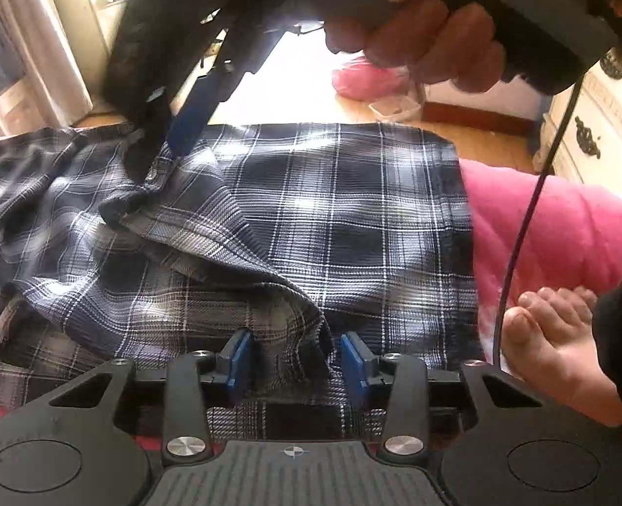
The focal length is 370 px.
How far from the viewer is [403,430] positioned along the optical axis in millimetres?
66

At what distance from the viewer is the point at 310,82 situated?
4.461 feet

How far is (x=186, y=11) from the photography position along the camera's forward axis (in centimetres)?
9.0

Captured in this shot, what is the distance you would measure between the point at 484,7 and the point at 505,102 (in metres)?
1.094

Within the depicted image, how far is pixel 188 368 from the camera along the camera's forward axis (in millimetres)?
92

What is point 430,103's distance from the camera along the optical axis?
41.30 inches

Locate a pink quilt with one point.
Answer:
[554,235]

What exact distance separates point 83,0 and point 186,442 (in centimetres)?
191.1

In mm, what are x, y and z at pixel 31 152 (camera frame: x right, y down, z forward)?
(-239, -87, 242)

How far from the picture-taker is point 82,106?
1.346 metres

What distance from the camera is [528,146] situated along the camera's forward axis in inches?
38.01

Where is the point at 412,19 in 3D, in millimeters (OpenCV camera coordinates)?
(29, -65, 86)

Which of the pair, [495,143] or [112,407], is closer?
[112,407]

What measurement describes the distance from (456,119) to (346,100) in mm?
403

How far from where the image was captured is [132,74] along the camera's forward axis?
0.097m

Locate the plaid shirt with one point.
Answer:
[294,224]

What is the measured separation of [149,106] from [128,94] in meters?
0.011

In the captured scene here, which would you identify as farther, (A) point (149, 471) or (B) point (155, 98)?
(B) point (155, 98)

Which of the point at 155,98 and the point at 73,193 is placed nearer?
the point at 155,98
